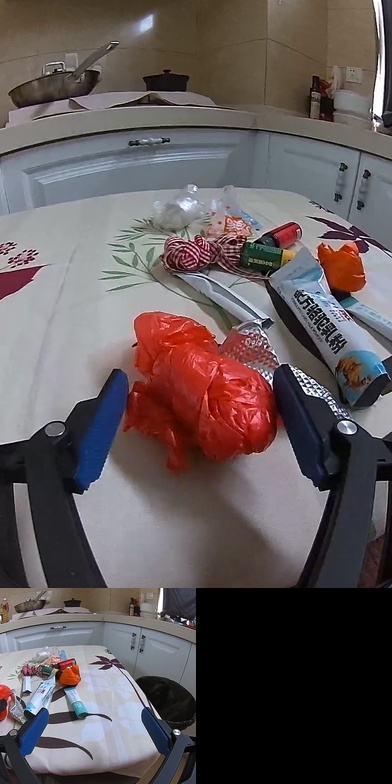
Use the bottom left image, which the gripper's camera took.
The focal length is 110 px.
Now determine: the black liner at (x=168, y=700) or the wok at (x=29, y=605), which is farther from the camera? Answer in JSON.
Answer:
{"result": "wok"}
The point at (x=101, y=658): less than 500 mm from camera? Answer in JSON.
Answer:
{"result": true}
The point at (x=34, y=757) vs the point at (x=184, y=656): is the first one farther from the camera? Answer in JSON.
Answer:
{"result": false}
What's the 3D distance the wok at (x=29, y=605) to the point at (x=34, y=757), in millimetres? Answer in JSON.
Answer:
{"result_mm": 1017}
